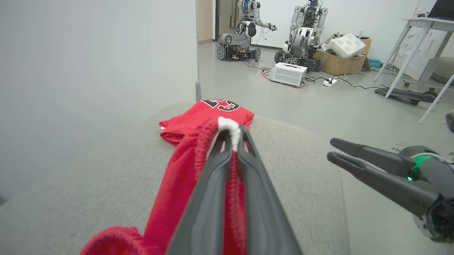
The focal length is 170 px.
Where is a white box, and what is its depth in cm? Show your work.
Pixel: (287, 73)
Opposite edges: (271, 70), (303, 77)
Apparent span = sqrt((303 - 271)^2 + (77 - 70)^2) = 33 px
True span ≈ 32.6 cm
Distance = focal length * true span / apparent span = 170 * 32.6 / 33 = 167.9 cm
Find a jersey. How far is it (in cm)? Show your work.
Pixel: (208, 109)
Opposite edges: (161, 129), (245, 109)
Apparent span = sqrt((245 - 161)^2 + (129 - 109)^2) = 86 px
True span ≈ 23.0 cm
Distance = focal length * true span / apparent span = 170 * 23.0 / 86 = 45.5 cm
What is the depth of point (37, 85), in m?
0.433
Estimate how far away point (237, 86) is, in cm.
174.1
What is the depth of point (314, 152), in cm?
41.0
